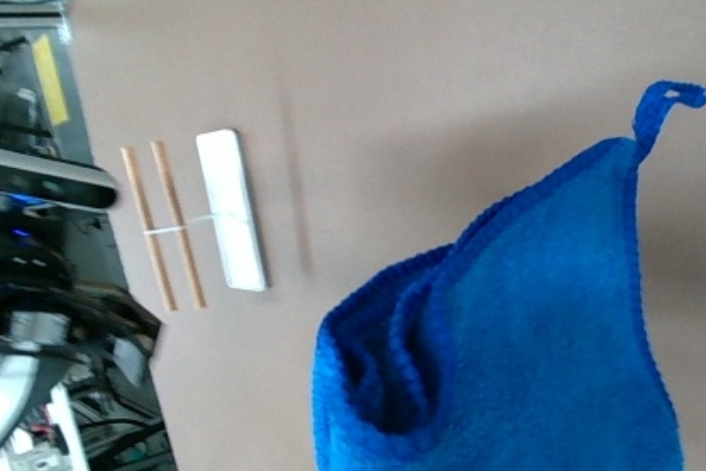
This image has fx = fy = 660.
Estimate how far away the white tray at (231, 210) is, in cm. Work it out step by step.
Real size ~ 25.1 cm
Edges: (215, 130), (248, 289)
Size in the image = sqrt((248 - 215)**2 + (289 - 130)**2) = 162 px
Distance = focal length * real size / size in the image = 660 * 25.1 / 162 = 102.3 cm
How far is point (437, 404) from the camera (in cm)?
12.6
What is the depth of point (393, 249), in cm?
76.8
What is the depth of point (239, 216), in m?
1.006
